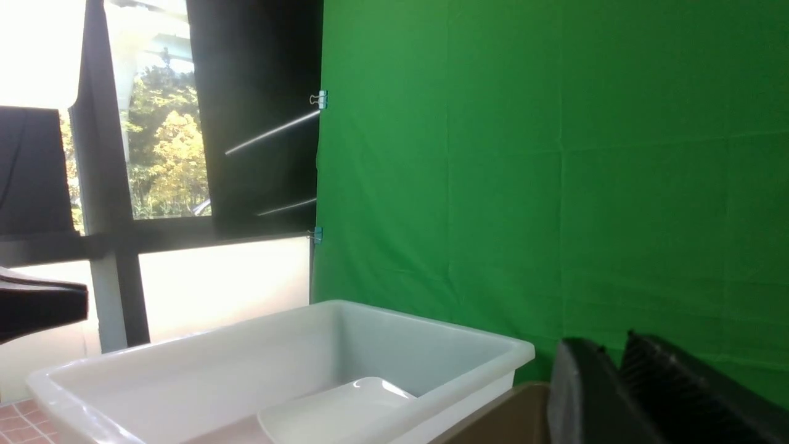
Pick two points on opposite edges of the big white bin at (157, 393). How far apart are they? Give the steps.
Real span ≈ 55.2 cm
Edges: (34, 372), (513, 372)
Span in the image = 513 − 34 = 479 px
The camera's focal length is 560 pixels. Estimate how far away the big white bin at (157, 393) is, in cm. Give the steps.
Distance = focal length × real span / span in the image = 560 × 55.2 / 479 = 64.5 cm
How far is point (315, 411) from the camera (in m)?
0.85
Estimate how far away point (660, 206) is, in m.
0.65
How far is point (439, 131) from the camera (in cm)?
85.2
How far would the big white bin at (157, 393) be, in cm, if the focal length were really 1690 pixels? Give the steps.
Distance = focal length × real span / span in the image = 1690 × 55.2 / 479 = 194.8 cm
